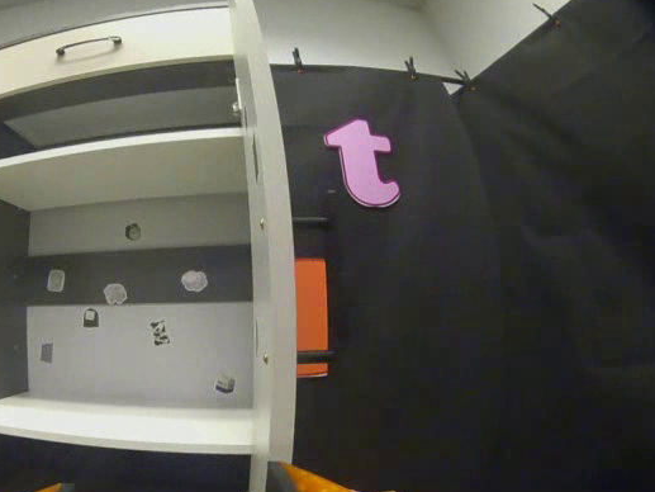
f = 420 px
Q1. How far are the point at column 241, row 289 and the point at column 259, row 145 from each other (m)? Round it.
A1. 0.56

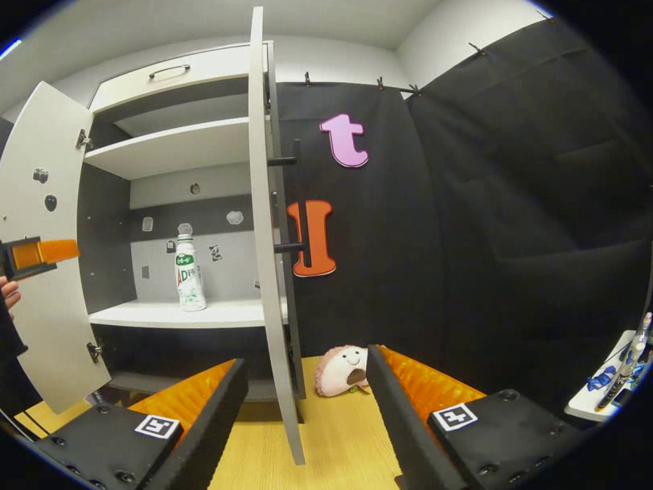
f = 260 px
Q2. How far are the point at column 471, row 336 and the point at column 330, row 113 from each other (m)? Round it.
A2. 1.27

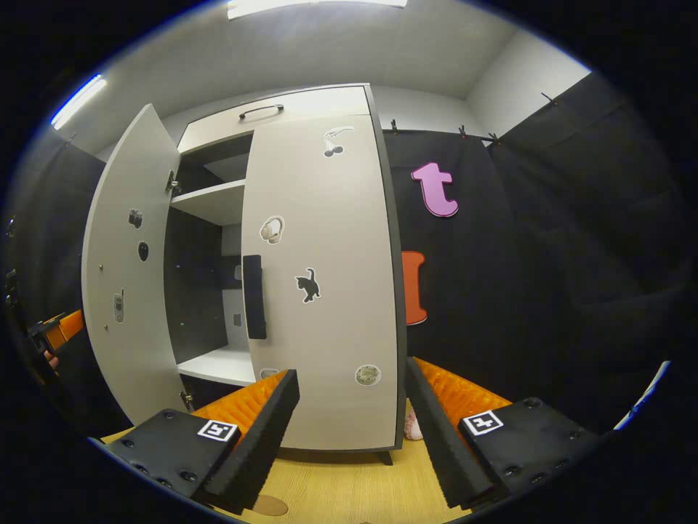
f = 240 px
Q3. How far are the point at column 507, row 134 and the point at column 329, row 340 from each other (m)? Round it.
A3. 1.34

